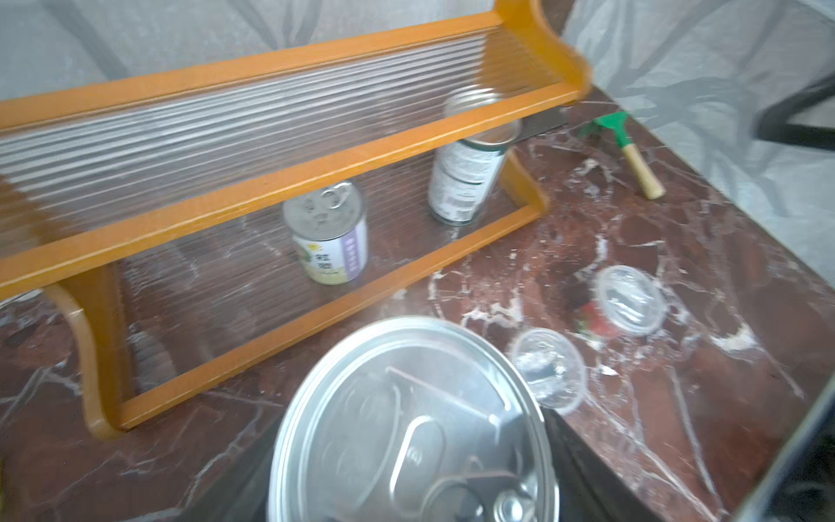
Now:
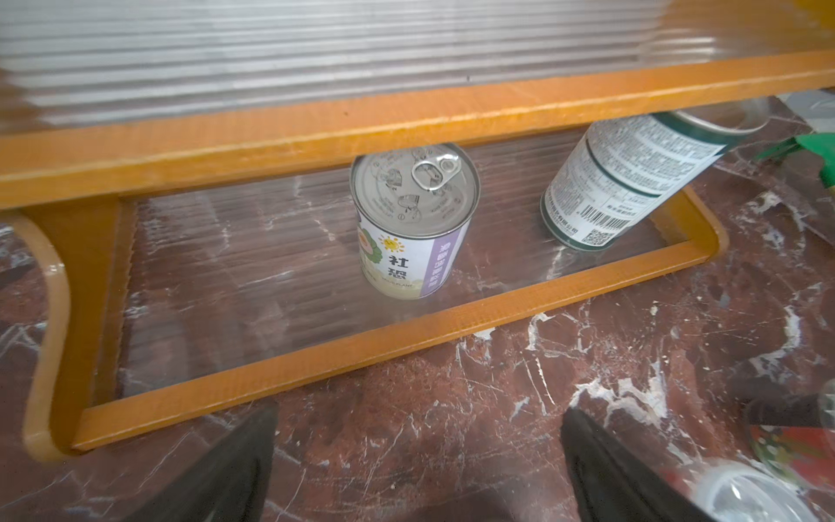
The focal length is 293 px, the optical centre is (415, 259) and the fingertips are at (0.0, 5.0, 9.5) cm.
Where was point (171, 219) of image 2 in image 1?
[146, 265]
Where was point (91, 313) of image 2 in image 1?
[105, 342]
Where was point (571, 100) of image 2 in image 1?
[385, 153]
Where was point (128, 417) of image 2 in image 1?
[154, 400]
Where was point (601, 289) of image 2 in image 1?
[470, 248]
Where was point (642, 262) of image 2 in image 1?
[499, 224]
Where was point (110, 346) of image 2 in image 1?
[123, 364]
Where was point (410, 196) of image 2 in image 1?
[321, 214]
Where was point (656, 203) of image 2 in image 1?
[483, 187]
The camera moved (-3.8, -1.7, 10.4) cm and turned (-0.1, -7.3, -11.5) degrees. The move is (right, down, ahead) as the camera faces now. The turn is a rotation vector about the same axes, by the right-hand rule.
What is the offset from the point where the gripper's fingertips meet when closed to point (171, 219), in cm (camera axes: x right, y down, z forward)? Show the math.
Match in image 1: (146, 265)
Lens distortion: small
Corrected for the turn = (146, 265) rotated by (0.1, 7.3, 11.5) degrees = (211, 219)
Disparity in x = 211 - 171 = 40 px
Pixels from centre = 211 - 415 = -204 px
Depth = (focal length × move right - pixels from centre × move ahead) / disparity = (293 × (-3.8) - (-204) × 10.4) / 40 = (-1113.4 - (-2121.6)) / 40 = 1008.2 / 40 = 25.2 cm
Right of the camera ≈ -21.1 cm
Down from the camera ≈ -3.3 cm
From the fingertips = (right, down, depth) - fingertips = (-21.1, -3.3, 25.2) - (0.0, 5.0, 9.5) = (-21.1, -8.3, 15.7) cm
Would the fingertips close on that exact spot? no
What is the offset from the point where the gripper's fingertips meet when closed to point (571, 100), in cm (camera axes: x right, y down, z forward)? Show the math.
Match in image 1: (385, 153)
Lens distortion: small
Corrected for the turn = (385, 153) rotated by (0.1, 7.3, 11.5) degrees = (444, 152)
Disparity in x = 444 - 571 = -127 px
Pixels from centre = 444 - 415 = 29 px
Depth = (focal length × move right - pixels from centre × move ahead) / disparity = (293 × (-3.8) - 29 × 10.4) / (-127) = (-1113.4 - 301.6) / (-127) = -1415 / (-127) = 11.1 cm
Right of the camera ≈ 5.9 cm
Down from the camera ≈ -5.6 cm
From the fingertips = (right, down, depth) - fingertips = (5.9, -5.6, 11.1) - (0.0, 5.0, 9.5) = (5.9, -10.6, 1.6) cm
Would the fingertips close on that exact spot? no
